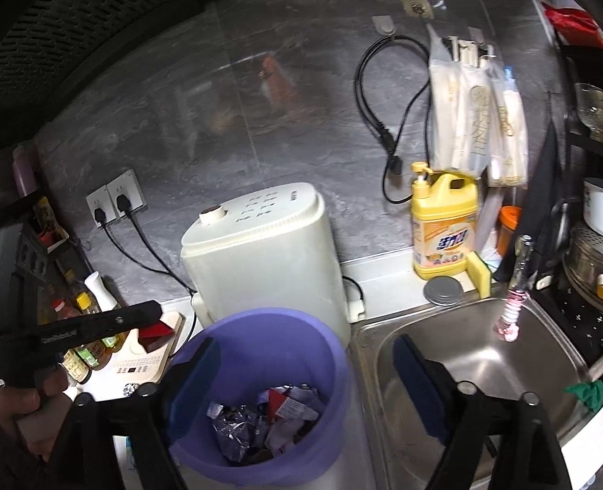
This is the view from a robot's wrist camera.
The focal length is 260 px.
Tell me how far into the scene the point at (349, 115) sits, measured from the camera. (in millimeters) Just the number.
421
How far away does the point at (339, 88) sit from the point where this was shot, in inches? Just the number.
16
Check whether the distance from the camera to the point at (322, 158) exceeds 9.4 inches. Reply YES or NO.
YES.
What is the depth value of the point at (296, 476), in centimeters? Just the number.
17
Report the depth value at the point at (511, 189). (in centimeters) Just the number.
45
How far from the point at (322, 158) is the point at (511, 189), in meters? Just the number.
0.47
